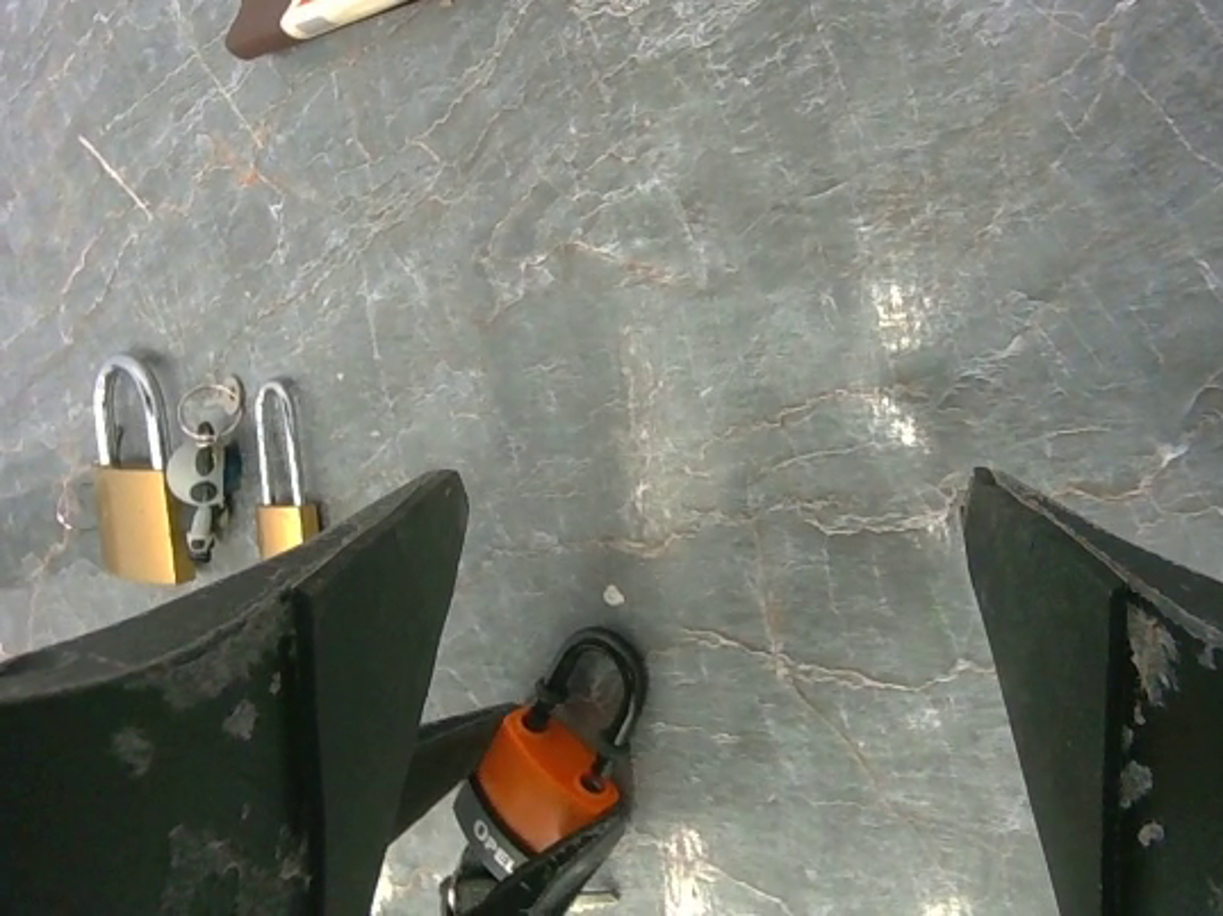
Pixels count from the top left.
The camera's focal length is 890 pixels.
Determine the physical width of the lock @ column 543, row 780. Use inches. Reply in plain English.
About 1.7 in, judging by the image.
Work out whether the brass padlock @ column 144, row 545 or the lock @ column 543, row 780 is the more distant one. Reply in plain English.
The brass padlock is farther.
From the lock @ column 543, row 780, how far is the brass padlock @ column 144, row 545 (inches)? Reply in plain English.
Around 9.4 in, point to point.
